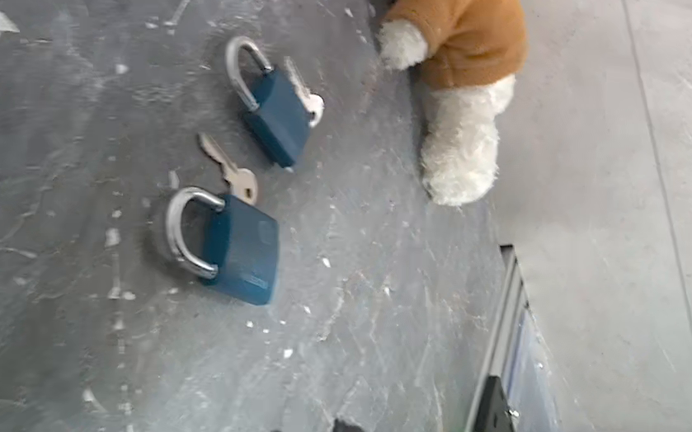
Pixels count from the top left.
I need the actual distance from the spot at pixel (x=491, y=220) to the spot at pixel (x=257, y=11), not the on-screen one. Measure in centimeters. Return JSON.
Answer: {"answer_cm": 44.8}
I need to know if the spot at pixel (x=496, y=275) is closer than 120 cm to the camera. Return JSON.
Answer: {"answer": true}
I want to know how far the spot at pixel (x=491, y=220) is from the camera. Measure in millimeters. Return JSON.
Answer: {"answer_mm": 666}
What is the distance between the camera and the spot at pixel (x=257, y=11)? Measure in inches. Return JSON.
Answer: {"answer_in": 11.3}
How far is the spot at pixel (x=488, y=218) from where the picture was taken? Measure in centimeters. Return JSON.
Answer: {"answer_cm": 65.8}
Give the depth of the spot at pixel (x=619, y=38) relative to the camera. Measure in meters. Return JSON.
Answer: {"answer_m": 0.594}
